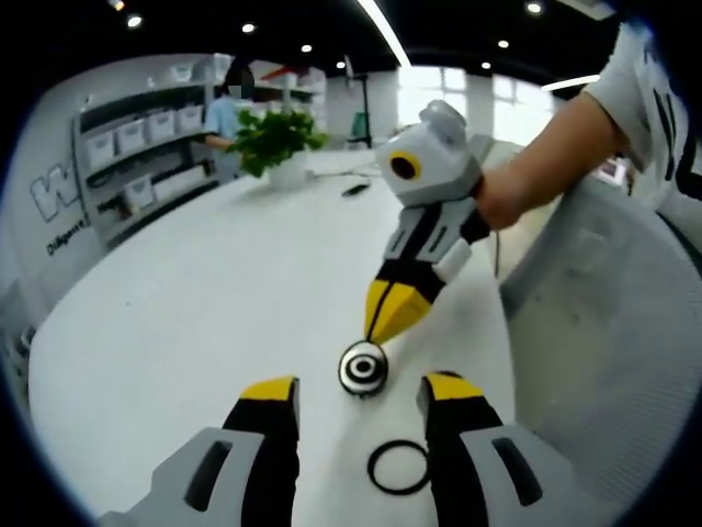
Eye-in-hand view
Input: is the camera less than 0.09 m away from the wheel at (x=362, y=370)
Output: no
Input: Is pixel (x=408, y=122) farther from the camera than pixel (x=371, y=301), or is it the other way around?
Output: pixel (x=408, y=122)
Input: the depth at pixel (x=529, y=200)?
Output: roughly 0.186 m
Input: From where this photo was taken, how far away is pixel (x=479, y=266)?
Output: roughly 0.319 m
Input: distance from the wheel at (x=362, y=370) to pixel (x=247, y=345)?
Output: roughly 0.131 m
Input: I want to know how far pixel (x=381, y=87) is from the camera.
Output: roughly 3.687 m
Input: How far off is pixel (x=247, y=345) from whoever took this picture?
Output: roughly 0.223 m
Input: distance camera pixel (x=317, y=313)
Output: roughly 0.261 m
